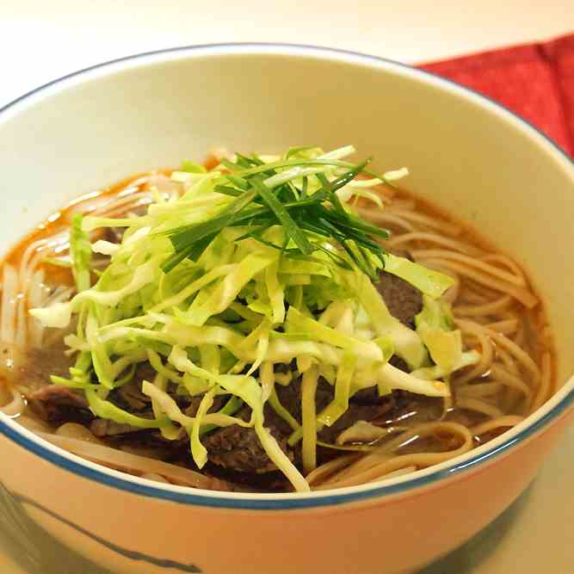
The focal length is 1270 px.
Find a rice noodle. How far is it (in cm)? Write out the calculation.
Pixel: (133, 462)
Opposite edges: (33, 431), (231, 488)
Size in pixels = √((231 - 33)² + (488 - 431)²) = 206 px
Actual size ≈ 5.1 cm
Distance = focal length × actual size / size in pixels = 1270 × 5.1 / 206 = 31.4 cm
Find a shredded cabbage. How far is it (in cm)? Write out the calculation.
Pixel: (250, 301)
Opposite edges: (30, 311), (450, 284)
Size in pixels = √((450 - 30)² + (311 - 284)²) = 421 px
Actual size ≈ 10.6 cm
Distance = focal length × actual size / size in pixels = 1270 × 10.6 / 421 = 32.0 cm
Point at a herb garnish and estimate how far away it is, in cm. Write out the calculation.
Pixel: (287, 210)
Opposite edges: (169, 231), (388, 234)
Size in pixels = √((388 - 169)² + (234 - 231)²) = 219 px
Actual size ≈ 5.6 cm
Distance = focal length × actual size / size in pixels = 1270 × 5.6 / 219 = 32.5 cm
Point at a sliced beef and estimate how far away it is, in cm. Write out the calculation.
Pixel: (249, 444)
Opposite edges: (207, 454), (400, 392)
Size in pixels = √((400 - 207)² + (454 - 392)²) = 203 px
Actual size ≈ 5.0 cm
Distance = focal length × actual size / size in pixels = 1270 × 5.0 / 203 = 31.3 cm
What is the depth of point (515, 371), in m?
0.361
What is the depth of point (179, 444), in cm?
31.9
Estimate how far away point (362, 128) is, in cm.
41.7
